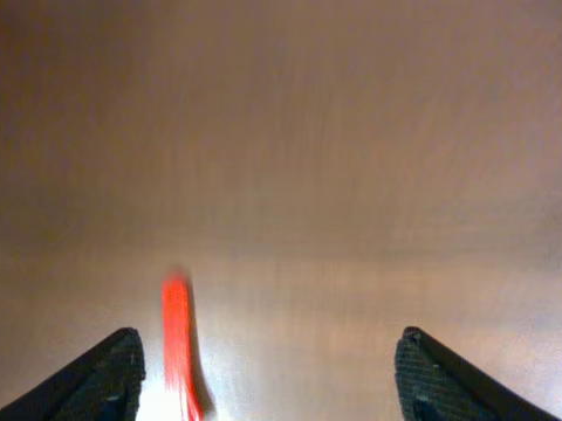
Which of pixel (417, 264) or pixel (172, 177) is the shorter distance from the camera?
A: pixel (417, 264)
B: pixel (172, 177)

A

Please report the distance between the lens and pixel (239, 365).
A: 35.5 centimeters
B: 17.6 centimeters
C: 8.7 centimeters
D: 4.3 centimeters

A

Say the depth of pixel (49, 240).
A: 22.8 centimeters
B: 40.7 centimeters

B

